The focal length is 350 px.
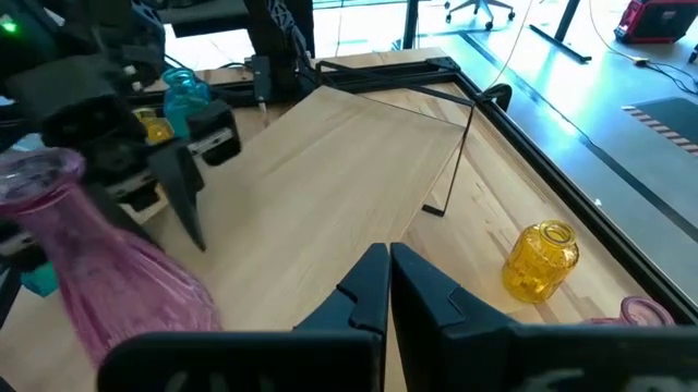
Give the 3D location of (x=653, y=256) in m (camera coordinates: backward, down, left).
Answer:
(-1.482, 0.256, -1.259)

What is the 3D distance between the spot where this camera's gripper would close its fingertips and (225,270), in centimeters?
19.7

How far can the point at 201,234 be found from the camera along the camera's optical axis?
246 millimetres

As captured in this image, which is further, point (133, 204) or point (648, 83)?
point (648, 83)

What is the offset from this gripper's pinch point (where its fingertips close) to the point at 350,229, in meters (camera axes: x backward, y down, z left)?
(-0.189, 0.009, 0.015)

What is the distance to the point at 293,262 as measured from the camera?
27.4cm

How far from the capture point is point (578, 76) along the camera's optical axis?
2.600 m

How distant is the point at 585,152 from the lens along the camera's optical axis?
1.974 metres

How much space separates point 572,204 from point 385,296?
54.0 cm

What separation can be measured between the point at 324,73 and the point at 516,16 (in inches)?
132.72

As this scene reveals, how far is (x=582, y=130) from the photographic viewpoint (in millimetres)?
2125

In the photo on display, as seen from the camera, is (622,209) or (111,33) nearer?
(111,33)

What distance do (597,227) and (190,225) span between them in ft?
1.647

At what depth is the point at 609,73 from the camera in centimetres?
263.7

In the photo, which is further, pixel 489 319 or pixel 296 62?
pixel 296 62

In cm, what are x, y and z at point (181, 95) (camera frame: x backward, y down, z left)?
(-54.4, -15.6, 26.9)

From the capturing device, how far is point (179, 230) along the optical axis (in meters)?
0.296

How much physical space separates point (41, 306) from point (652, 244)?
2.000 metres

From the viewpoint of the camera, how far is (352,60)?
0.827 m

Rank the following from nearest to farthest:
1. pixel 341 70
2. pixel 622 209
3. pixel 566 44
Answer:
pixel 341 70 < pixel 622 209 < pixel 566 44

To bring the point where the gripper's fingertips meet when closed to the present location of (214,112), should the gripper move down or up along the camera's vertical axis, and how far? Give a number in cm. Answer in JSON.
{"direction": "up", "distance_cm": 8.4}

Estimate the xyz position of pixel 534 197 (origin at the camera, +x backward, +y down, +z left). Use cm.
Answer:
(-53.0, 0.2, -26.9)

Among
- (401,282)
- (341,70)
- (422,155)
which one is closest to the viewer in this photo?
(401,282)

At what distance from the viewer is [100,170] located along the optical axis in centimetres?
24.8

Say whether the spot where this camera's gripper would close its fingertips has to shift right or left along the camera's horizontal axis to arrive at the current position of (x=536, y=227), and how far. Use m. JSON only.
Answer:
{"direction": "right", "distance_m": 0.183}

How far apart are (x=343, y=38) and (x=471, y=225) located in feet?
9.096

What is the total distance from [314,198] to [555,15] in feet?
12.833
